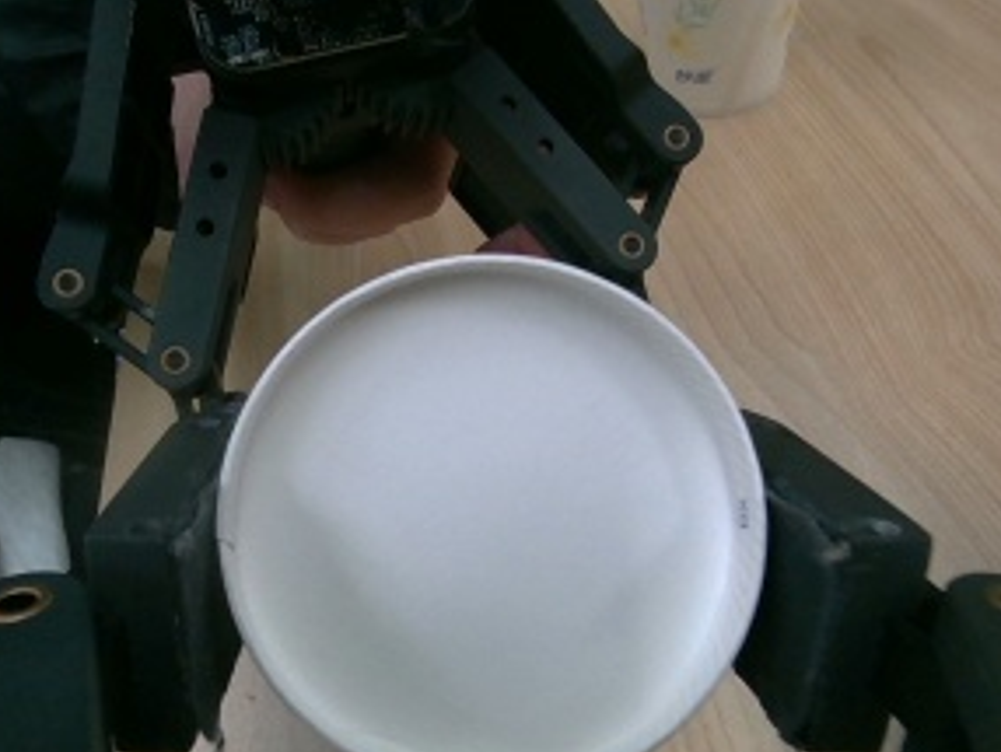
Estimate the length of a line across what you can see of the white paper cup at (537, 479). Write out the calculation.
Actual span ≈ 5.3 cm
Edges: (302, 715), (681, 336)
Span in the image = sqrt((681 - 302)^2 + (715 - 336)^2) = 536 px
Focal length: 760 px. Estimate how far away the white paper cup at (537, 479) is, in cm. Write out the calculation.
Depth = focal length * actual span / span in the image = 760 * 5.3 / 536 = 7.5 cm
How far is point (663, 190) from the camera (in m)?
0.147
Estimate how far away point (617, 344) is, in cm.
7.8
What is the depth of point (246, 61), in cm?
13.2
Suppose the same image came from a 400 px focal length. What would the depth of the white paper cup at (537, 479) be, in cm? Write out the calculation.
Depth = focal length * actual span / span in the image = 400 * 5.3 / 536 = 4.0 cm
